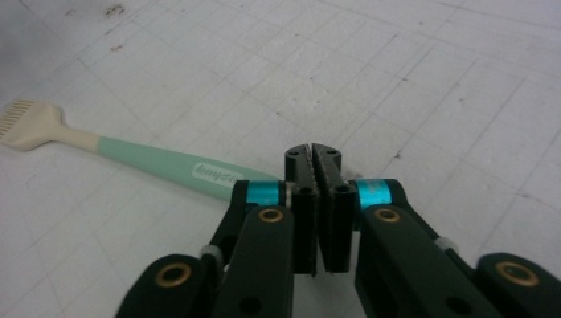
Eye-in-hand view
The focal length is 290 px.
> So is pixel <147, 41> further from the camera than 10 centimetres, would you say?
Yes.
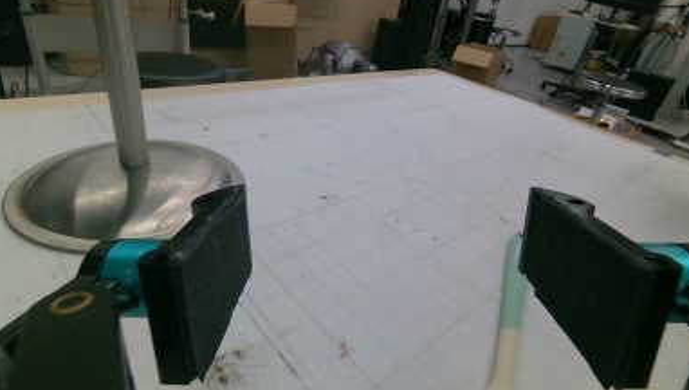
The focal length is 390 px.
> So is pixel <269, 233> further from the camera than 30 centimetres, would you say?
No.
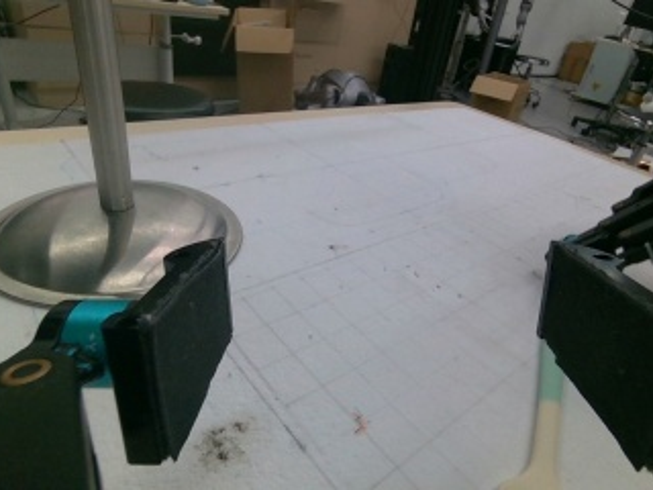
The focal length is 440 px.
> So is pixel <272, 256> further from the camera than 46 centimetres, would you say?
No.
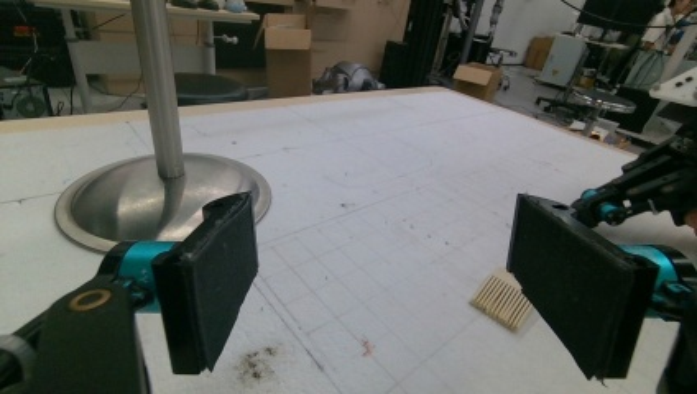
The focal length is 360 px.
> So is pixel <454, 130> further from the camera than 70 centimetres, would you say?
No.
